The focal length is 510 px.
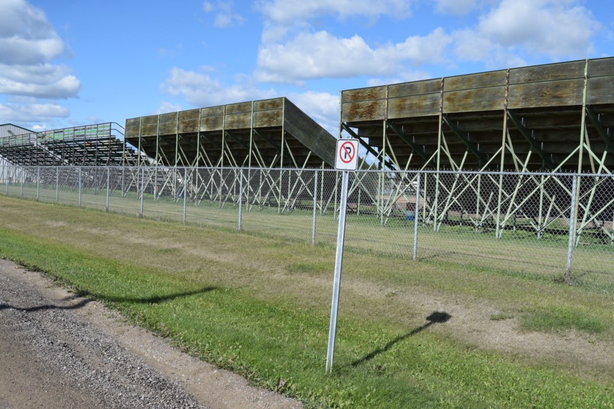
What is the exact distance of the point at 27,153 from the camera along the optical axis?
52281 mm

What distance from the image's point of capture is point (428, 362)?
493cm

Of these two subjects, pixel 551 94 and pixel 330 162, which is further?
pixel 330 162

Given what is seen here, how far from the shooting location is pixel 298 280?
28.0ft

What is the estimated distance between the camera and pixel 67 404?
3773mm

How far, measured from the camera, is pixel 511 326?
6238 millimetres

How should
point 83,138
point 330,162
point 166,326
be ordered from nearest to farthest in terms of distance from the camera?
1. point 166,326
2. point 330,162
3. point 83,138

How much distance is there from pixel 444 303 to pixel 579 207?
1289 centimetres

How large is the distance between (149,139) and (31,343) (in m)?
30.4

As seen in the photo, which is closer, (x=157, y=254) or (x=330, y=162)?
(x=157, y=254)

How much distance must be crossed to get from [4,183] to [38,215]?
27058mm

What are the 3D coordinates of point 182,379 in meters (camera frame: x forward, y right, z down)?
(4.32, -1.05, 1.49)

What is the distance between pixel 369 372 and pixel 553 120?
14.2m

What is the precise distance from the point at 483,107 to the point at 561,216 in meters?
4.87

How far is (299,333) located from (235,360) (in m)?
1.12

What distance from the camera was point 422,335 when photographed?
19.2 ft

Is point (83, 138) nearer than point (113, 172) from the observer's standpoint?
No

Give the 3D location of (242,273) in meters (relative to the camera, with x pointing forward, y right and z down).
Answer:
(9.02, -1.15, 1.23)

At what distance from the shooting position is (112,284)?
25.0 feet

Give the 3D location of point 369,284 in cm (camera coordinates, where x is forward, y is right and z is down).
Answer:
(819, 101, 129)

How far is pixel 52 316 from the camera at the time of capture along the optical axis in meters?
6.03

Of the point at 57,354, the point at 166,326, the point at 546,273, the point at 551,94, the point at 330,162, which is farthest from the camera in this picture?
the point at 330,162

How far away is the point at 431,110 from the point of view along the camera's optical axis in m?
17.9
